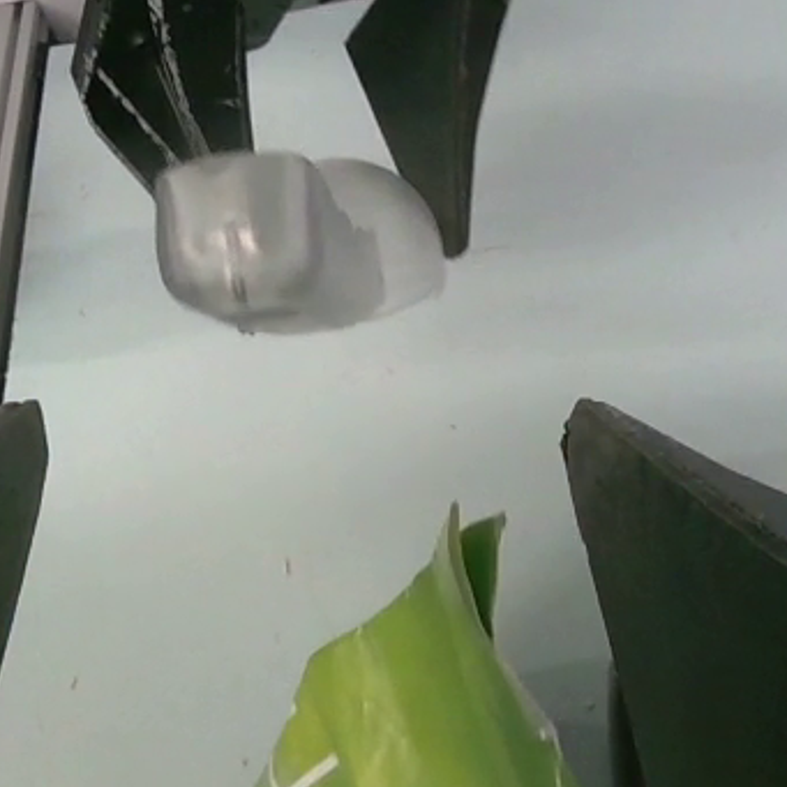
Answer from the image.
**Question:** Report fingertip-to-green bag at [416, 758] range. Roughly is fine.
**Answer:** 127 millimeters

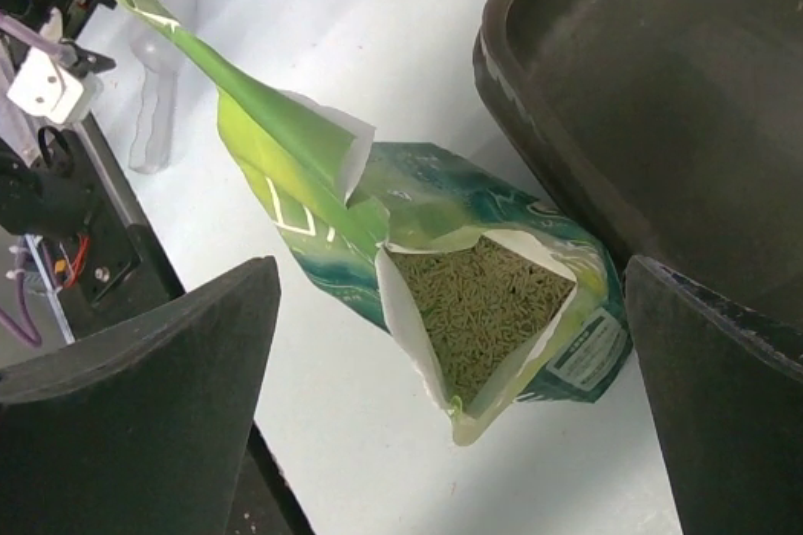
**Question:** Report fingertip-to-green bag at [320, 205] range. Roughly is fine.
**Answer:** 128 millimeters

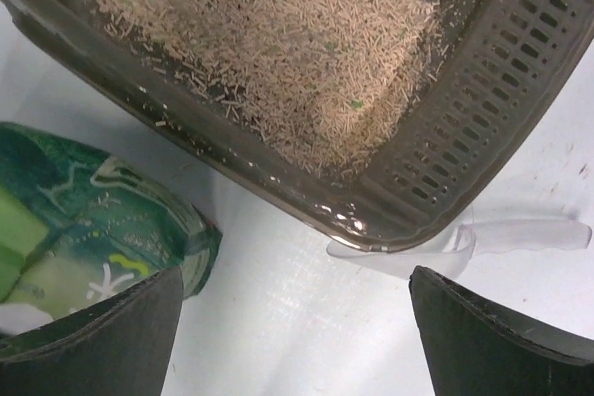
**Question:** Report fingertip-to-litter box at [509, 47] range. Roughly is fine.
**Answer:** 208 millimeters

